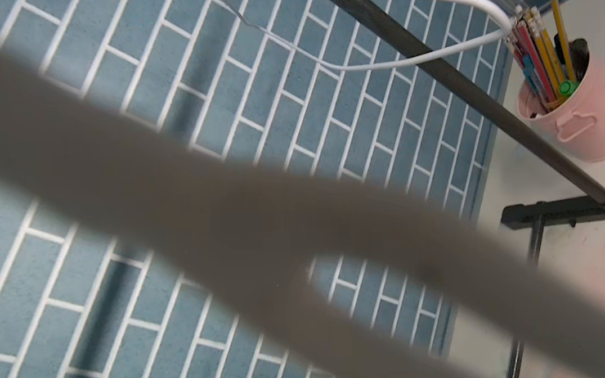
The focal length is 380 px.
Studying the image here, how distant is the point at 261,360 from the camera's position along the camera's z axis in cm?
49.4

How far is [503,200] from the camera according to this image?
1.879 feet

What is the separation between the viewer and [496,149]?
63.7 centimetres

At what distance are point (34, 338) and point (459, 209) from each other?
60.6cm

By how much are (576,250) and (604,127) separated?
0.456ft

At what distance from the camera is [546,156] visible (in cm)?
33.4

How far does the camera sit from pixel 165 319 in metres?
0.472

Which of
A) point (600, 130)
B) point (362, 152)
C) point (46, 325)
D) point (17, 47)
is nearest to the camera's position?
point (600, 130)

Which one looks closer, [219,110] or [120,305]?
[120,305]

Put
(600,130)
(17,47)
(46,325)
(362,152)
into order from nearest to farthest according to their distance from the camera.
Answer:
(600,130), (46,325), (17,47), (362,152)

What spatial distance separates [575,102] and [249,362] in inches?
18.94

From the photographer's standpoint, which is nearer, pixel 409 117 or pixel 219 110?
pixel 219 110

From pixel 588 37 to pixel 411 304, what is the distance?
18.62 inches

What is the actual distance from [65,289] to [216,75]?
0.300 m

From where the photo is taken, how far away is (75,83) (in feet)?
1.626

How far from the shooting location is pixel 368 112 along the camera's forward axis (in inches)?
23.87

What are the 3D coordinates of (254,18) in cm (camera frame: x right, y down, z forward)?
(-6.2, -21.9, 57.3)

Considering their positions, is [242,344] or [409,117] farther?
[409,117]

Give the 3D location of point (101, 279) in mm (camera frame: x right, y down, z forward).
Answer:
(-224, 99, 463)

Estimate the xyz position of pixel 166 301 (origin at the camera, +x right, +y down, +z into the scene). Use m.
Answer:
(-0.160, 0.129, 0.476)

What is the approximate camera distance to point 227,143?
535 millimetres

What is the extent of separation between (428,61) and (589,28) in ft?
1.437

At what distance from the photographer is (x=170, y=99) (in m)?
0.522
